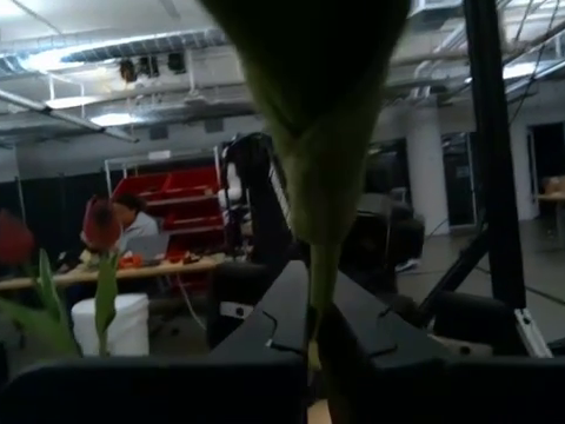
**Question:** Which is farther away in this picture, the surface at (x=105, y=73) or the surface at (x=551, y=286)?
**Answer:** the surface at (x=105, y=73)

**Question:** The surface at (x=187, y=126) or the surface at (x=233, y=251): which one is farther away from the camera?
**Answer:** the surface at (x=187, y=126)

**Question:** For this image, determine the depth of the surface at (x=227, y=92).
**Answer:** 4.39 metres

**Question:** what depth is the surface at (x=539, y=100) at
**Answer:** 4.71 metres

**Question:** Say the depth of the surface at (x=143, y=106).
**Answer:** 4.53 metres

